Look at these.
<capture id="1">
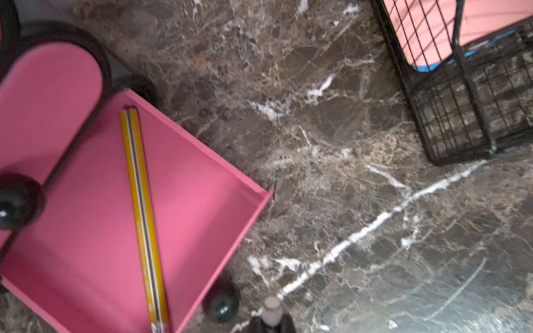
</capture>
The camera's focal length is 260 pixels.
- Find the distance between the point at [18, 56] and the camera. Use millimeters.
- About 129 mm.
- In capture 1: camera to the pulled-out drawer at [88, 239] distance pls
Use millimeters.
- About 233 mm.
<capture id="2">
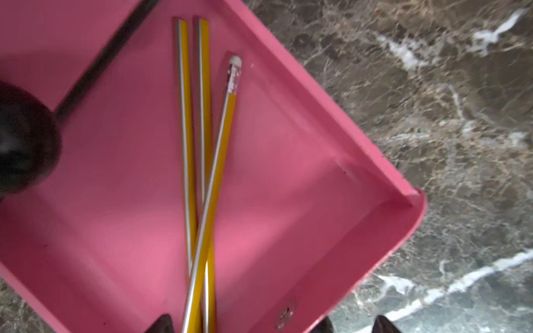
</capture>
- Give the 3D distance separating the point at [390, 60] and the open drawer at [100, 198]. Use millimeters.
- About 189 mm apart.
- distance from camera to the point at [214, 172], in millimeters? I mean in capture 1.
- Roughly 226 mm from the viewpoint.
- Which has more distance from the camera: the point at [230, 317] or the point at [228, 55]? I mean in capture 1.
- My answer is the point at [228, 55].
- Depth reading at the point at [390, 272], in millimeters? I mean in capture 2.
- 152 mm.
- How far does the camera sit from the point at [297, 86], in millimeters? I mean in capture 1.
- Somewhere near 234 mm.
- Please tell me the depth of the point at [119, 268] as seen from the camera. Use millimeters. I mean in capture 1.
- I'd estimate 228 mm.
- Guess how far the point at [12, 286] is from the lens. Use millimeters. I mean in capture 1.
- Close to 201 mm.
